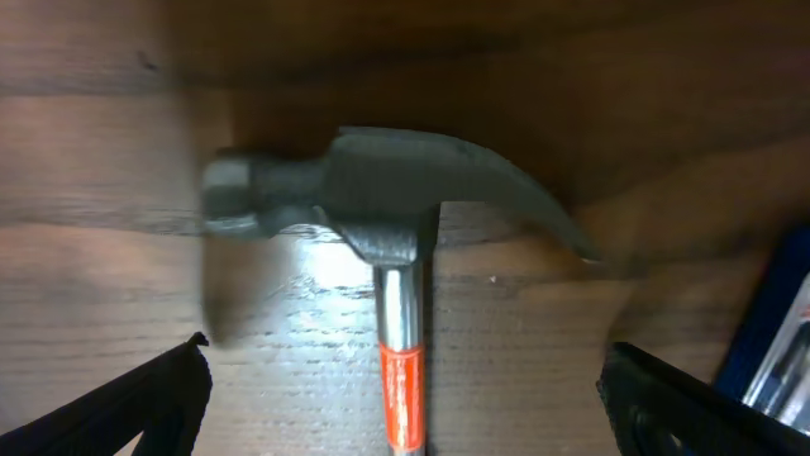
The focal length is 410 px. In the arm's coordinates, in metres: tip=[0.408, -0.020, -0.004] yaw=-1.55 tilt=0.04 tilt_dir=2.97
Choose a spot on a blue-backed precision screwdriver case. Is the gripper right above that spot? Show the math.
Blue-backed precision screwdriver case: pixel (763, 378)
Where the gripper would land: (400, 377)
Gap right in the image ≈ 0.082 m
Gap up in the image ≈ 0.002 m
Image right, in the arm's axes = (cos(yaw), sin(yaw)) = (cos(-1.55), sin(-1.55)) = (0.021, -1.000)
Image up, in the arm's axes = (-sin(yaw), cos(yaw)) = (1.000, 0.021)
Move = gap right · image right + gap up · image up = 0.082 · (0.021, -1.000) + 0.002 · (1.000, 0.021) = (0.004, -0.082) m
New position = tip + move = (0.408, -0.020) + (0.004, -0.082) = (0.412, -0.102) m
Distance to move = √(0.004² + (-0.082)²) = 0.082 m
Lined up (within 0.02 m)? 0.082 ≥ 0.02, so no
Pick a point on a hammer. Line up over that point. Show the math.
Hammer: pixel (370, 191)
Where the gripper would land: (400, 377)
Gap right in the image ≈ -0.005 m
Gap up in the image ≈ 0.048 m
Image right, in the arm's axes = (cos(yaw), sin(yaw)) = (cos(-1.55), sin(-1.55)) = (0.021, -1.000)
Image up, in the arm's axes = (-sin(yaw), cos(yaw)) = (1.000, 0.021)
Move = gap right · image right + gap up · image up = -0.005 · (0.021, -1.000) + 0.048 · (1.000, 0.021) = (0.048, 0.006) m
New position = tip + move = (0.408, -0.020) + (0.048, 0.006) = (0.456, -0.014) m
Distance to move = √(0.048² + 0.006²) = 0.048 m
Lined up to begin with (within 0.02 m)? 0.048 ≥ 0.02, so no
